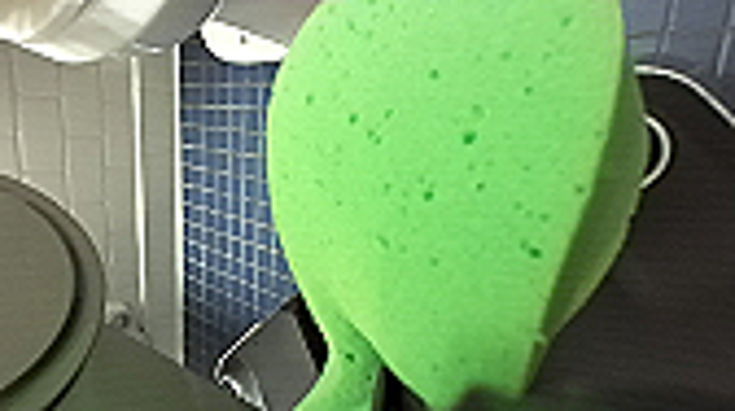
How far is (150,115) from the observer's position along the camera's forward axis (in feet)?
3.334

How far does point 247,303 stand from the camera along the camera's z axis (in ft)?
3.212

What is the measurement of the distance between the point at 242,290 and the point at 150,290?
310mm

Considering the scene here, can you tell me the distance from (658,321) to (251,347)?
0.448m

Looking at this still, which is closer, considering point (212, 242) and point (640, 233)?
point (640, 233)

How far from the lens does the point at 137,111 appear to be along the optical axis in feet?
3.238

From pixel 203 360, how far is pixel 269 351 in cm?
76.7

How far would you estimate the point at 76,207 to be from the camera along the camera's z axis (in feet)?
2.968

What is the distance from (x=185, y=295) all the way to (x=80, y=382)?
1.051 meters

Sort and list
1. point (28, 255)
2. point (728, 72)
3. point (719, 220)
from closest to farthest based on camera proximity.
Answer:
point (28, 255)
point (719, 220)
point (728, 72)

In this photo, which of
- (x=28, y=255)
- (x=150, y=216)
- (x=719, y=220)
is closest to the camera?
(x=28, y=255)

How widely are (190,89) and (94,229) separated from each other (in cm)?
43.1

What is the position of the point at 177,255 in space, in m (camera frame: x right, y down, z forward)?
(-0.535, 0.140, 1.134)

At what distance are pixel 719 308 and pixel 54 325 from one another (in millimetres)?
346

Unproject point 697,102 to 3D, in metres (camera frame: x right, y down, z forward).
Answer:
(0.211, -0.066, 0.235)

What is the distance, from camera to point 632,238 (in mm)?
242

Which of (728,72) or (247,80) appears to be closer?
(728,72)

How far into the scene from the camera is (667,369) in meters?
0.235

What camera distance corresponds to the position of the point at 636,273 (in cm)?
24.1

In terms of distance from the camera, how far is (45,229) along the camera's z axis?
0.588 ft

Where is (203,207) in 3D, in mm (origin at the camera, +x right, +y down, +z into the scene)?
(-420, -3, 1043)

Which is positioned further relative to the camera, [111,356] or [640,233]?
[640,233]

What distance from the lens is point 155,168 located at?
1046mm
